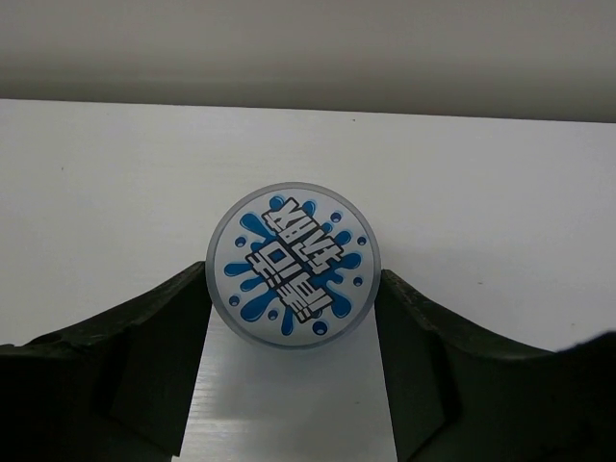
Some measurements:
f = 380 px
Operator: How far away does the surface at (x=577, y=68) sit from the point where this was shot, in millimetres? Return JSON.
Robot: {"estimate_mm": 231}
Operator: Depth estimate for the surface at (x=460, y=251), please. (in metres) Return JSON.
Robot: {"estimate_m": 0.218}
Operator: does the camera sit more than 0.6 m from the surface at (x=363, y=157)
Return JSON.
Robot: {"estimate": false}
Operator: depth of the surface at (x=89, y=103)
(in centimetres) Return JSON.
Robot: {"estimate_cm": 24.0}
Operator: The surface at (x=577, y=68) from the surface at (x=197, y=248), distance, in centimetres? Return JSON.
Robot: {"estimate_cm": 25.4}
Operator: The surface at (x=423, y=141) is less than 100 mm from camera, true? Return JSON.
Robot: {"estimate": false}
